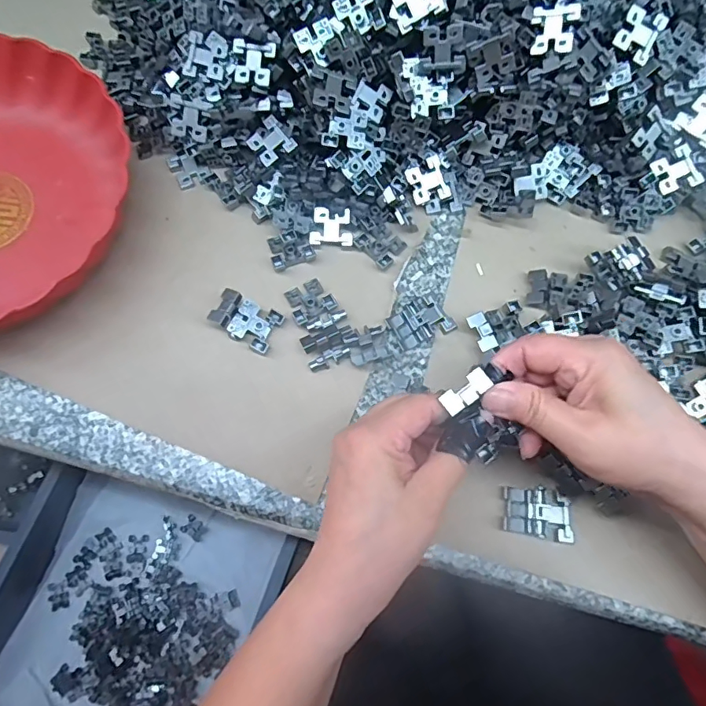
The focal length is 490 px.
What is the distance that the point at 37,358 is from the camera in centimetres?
35.0

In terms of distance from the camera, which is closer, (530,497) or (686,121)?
(530,497)

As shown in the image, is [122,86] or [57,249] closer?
[57,249]

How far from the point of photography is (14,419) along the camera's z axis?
0.336 m

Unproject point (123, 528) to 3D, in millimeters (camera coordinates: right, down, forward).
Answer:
(-425, 325, 915)

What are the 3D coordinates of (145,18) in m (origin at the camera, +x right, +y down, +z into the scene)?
(-0.172, -0.277, 0.410)

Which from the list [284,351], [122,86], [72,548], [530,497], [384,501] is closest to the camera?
[384,501]

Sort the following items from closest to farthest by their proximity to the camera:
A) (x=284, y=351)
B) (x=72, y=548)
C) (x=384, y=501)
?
(x=384, y=501) → (x=284, y=351) → (x=72, y=548)

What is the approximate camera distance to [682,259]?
37.4 centimetres

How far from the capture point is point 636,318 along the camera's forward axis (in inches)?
13.33

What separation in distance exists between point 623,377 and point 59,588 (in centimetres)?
101.2

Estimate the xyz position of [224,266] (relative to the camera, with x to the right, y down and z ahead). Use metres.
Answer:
(-0.098, -0.066, 0.375)

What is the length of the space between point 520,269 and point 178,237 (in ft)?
0.870

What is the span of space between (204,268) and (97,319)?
3.37 inches

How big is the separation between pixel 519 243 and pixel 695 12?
0.206 metres

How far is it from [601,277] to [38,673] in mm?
1054

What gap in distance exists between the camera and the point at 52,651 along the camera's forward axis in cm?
85.6

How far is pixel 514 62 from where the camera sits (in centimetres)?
34.7

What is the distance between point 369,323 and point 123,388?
0.177m

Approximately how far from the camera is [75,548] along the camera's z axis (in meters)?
0.901

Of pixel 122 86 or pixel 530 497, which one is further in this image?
pixel 122 86

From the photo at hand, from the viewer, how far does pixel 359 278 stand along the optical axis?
371mm

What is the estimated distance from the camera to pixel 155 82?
0.400m
